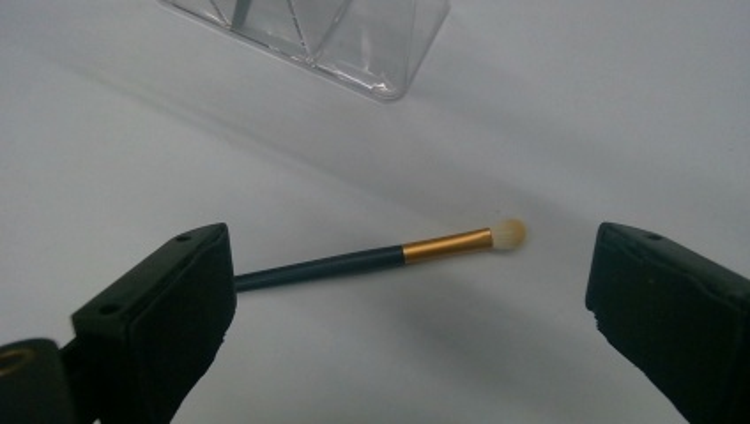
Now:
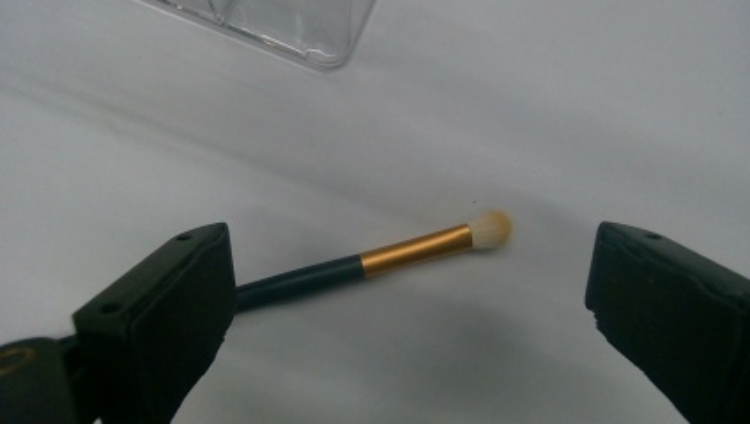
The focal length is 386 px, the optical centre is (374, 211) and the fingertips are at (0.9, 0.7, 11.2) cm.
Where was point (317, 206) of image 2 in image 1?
[362, 205]
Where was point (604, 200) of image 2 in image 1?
[610, 208]
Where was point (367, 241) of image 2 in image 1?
[400, 235]
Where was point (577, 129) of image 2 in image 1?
[591, 152]
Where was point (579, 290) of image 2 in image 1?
[580, 290]
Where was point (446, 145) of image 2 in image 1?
[477, 163]
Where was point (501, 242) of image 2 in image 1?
[517, 245]
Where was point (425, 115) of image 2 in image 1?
[462, 138]
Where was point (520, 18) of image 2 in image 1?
[549, 62]
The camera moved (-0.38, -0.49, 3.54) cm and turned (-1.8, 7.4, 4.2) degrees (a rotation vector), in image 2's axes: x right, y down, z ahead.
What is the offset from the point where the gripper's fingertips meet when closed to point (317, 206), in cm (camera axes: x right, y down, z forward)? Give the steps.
In image 1: (362, 205)
Lens distortion: small
Corrected for the turn = (362, 205) rotated by (1.8, -7.4, -4.2) degrees = (311, 195)
Disparity in y = 195 − 206 = -11 px
Pixels from centre = 195 − 211 = -16 px
Depth = (focal length × move down − pixels from centre × move ahead) / disparity = (386 × (-0.49) − (-16) × 3.54) / (-11) = (-189.14 − (-56.64)) / (-11) = -132.5 / (-11) = 12.0 cm
Right of the camera = (x − centre x) × depth / focal length = (317 − 374) × 12.0 / 386 = -1.8 cm
Down from the camera = (y − centre y) × depth / focal length = (206 − 211) × 12.0 / 386 = -0.2 cm
From the fingertips = (right, down, depth) − fingertips = (-1.8, -0.2, 12.0) − (0.9, 0.7, 11.2) = (-2.7, -0.9, 0.8) cm
Between the fingers? maybe
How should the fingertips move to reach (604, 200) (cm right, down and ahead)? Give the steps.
In image 1: (610, 208)
Lens distortion: small
Corrected for the turn = (610, 208) rotated by (1.8, -7.4, -4.2) degrees = (545, 182)
Disparity in x = 545 − 604 = -59 px
Pixels from centre = 545 − 374 = 171 px
Depth = (focal length × move right − pixels from centre × move ahead) / disparity = (386 × (-0.38) − 171 × 3.54) / (-59) = (-146.68 − 605.34) / (-59) = -752.02 / (-59) = 12.7 cm
Right of the camera = (x − centre x) × depth / focal length = (604 − 374) × 12.7 / 386 = 7.6 cm
Down from the camera = (y − centre y) × depth / focal length = (200 − 211) × 12.7 / 386 = -0.4 cm
From the fingertips = (right, down, depth) − fingertips = (7.6, -0.4, 12.7) − (0.9, 0.7, 11.2) = (6.7, -1.1, 1.5) cm
Between the fingers? no
